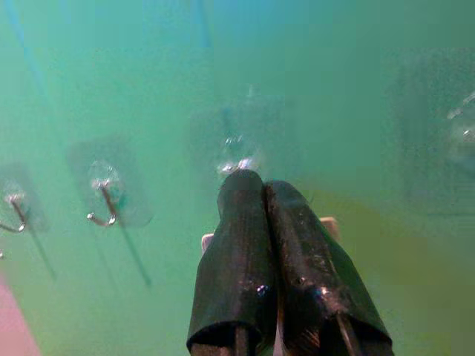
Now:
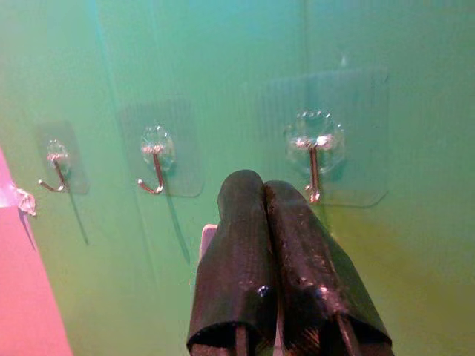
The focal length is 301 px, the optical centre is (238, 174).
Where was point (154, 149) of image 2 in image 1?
[101, 183]
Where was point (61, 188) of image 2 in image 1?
[22, 227]
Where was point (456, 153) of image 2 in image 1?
[355, 165]
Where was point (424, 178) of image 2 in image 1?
[335, 189]
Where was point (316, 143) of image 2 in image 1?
[241, 166]
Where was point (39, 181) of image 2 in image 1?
[0, 222]
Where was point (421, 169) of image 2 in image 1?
[331, 182]
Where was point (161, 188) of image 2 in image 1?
[113, 219]
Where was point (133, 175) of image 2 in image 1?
[86, 209]
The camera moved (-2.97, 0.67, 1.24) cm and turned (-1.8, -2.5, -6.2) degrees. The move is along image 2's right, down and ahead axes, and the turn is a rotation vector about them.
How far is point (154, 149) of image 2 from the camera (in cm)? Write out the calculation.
Same point in image 1: (101, 183)
Lens distortion: small
Without the rotation = (101, 183) rotated by (1.8, 2.5, 6.2) degrees = (117, 160)
Parallax in x = 117 - 154 = -37 px
Pixels from centre = 117 - 238 = -121 px
Depth = (focal length * move right - pixels from centre * move ahead) / parallax = (301 * (-2.97) - (-121) * 1.24) / (-37) = (-893.97 - (-150.04)) / (-37) = -743.93 / (-37) = 20.1 cm
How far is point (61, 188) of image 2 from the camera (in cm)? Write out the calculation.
Same point in image 1: (22, 227)
Lens distortion: small
Without the rotation = (22, 227) rotated by (1.8, 2.5, 6.2) degrees = (38, 194)
Parallax in x = 38 - 61 = -23 px
Pixels from centre = 38 - 238 = -200 px
Depth = (focal length * move right - pixels from centre * move ahead) / parallax = (301 * (-2.97) - (-200) * 1.24) / (-23) = (-893.97 - (-248)) / (-23) = -645.97 / (-23) = 28.1 cm
